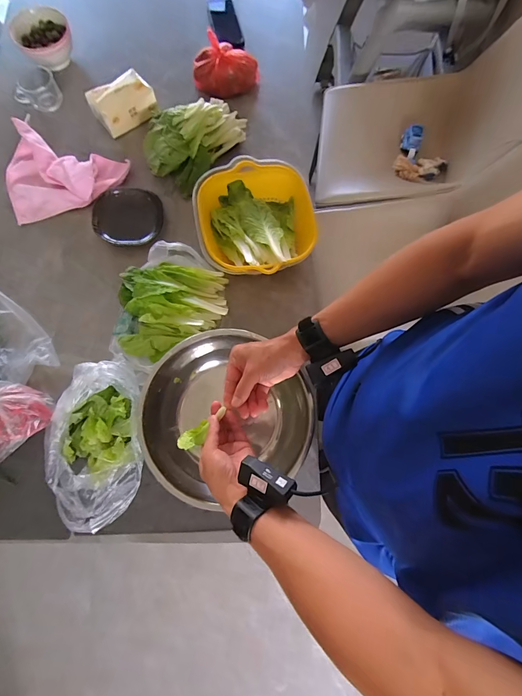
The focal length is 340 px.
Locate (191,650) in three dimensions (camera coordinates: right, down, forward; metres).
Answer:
(-0.239, 1.030, 1.158)

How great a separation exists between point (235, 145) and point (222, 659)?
1.59 meters

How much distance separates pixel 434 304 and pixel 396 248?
709 mm

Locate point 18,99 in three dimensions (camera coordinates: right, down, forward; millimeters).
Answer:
(-573, -588, 774)

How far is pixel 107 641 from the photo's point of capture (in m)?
1.15

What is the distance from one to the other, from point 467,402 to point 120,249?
2.293 ft

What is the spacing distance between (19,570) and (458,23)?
2.55 meters

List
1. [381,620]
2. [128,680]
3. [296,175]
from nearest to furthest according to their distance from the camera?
[381,620] → [296,175] → [128,680]

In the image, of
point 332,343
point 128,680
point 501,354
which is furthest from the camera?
point 128,680

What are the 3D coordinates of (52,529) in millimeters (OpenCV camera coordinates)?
(-376, 326, 603)

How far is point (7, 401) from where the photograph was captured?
0.60 metres

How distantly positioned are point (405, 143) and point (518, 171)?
459mm

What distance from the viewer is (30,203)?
0.73 metres

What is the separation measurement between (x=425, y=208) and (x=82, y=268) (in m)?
1.00

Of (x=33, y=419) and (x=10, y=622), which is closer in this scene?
(x=33, y=419)

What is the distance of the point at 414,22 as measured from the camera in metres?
1.13

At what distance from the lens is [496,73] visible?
1.15 meters

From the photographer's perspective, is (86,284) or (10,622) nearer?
(86,284)

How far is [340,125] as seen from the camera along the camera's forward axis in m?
1.38

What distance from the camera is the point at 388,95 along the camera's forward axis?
1.24m

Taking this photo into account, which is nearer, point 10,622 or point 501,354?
point 501,354

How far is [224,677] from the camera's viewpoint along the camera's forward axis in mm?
1150

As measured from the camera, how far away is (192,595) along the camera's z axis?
4.097ft
